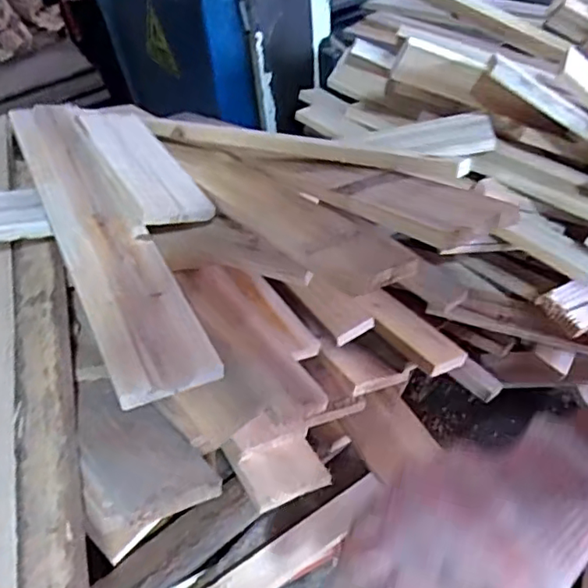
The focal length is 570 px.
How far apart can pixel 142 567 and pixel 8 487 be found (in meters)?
0.176

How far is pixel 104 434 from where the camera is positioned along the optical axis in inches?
17.09

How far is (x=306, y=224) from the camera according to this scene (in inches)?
18.67

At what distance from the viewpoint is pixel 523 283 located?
632mm

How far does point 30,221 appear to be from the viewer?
50.1 cm

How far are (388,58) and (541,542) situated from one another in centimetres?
60.6

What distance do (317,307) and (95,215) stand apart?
0.218 meters

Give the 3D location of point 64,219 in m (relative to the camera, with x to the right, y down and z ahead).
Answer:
(-0.192, -0.062, 0.479)

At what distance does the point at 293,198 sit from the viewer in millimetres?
527

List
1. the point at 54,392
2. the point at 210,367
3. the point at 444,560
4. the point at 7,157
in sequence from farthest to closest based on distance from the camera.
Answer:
the point at 7,157 > the point at 54,392 > the point at 210,367 > the point at 444,560

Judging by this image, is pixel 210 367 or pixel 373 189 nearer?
pixel 210 367

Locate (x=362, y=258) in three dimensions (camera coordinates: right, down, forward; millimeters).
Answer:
(52, -27, 440)

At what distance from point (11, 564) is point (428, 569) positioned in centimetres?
28.5

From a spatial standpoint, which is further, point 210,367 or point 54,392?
point 54,392

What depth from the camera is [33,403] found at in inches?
17.39

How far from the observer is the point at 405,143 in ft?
2.033

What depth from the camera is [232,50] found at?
0.797 meters

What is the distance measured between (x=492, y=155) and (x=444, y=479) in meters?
0.403

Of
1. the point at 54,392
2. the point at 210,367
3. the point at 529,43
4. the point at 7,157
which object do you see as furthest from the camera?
the point at 529,43

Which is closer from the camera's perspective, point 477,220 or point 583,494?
point 583,494

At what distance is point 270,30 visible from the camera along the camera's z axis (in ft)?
2.587

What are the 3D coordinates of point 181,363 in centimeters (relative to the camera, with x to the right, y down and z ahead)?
(-7.5, 4.6, 38.2)

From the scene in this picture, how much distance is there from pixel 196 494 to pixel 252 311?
19.4 centimetres
